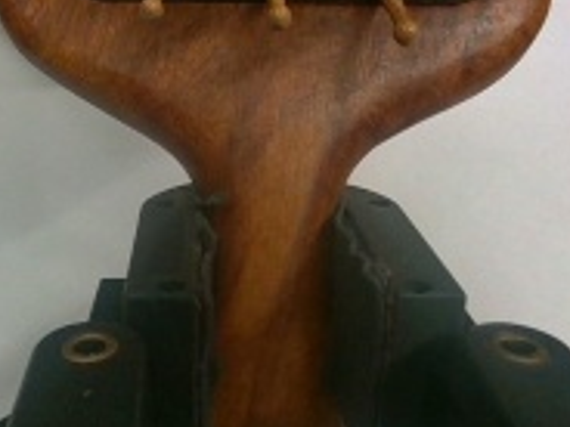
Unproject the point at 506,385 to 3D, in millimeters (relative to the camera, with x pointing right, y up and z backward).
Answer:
(20, -16, -65)

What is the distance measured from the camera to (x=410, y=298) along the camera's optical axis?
0.231ft

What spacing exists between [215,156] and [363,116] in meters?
0.02

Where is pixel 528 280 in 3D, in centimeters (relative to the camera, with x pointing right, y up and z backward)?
(7.7, -2.1, -22.6)

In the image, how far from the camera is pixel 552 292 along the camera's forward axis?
22.5 cm

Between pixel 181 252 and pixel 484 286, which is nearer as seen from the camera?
pixel 181 252

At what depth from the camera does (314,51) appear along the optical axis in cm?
8.5

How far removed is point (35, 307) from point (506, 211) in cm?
15.8

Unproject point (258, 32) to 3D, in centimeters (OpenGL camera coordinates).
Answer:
(-0.3, 2.2, -8.4)

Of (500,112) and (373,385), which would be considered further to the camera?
(500,112)

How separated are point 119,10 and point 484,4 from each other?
48 millimetres

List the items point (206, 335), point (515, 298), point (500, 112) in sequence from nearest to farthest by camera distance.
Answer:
point (206, 335) < point (515, 298) < point (500, 112)

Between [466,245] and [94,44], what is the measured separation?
172mm

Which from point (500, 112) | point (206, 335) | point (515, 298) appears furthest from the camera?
point (500, 112)

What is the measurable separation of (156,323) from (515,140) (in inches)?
8.48

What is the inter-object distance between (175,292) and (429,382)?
0.093 ft

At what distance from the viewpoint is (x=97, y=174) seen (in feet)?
0.73

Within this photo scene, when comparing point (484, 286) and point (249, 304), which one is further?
point (484, 286)

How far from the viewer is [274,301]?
3.34 inches

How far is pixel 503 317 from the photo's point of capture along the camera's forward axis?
217mm

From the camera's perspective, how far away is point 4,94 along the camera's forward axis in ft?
0.77

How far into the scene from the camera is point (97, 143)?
22.9cm

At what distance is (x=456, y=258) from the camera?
8.90 inches
